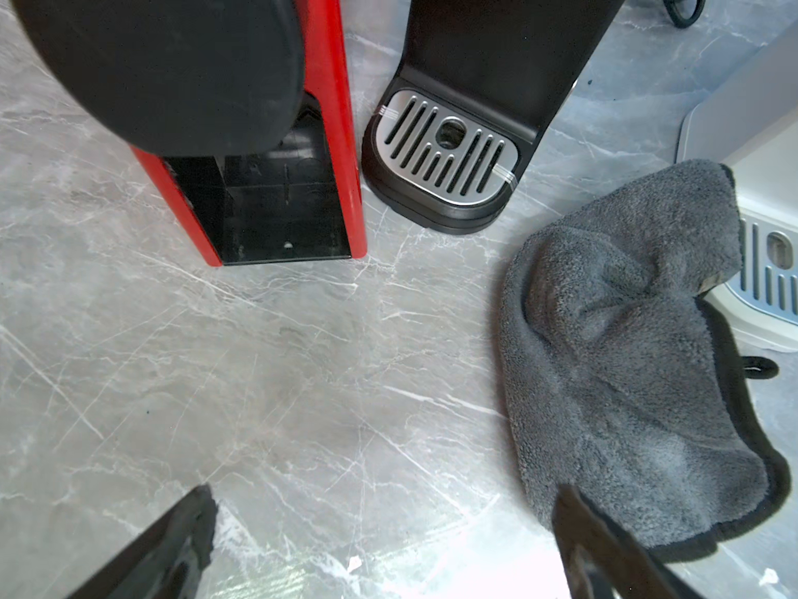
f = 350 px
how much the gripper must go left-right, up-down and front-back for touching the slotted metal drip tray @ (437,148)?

3.6 cm right, then 7.0 cm up, then 21.2 cm forward.

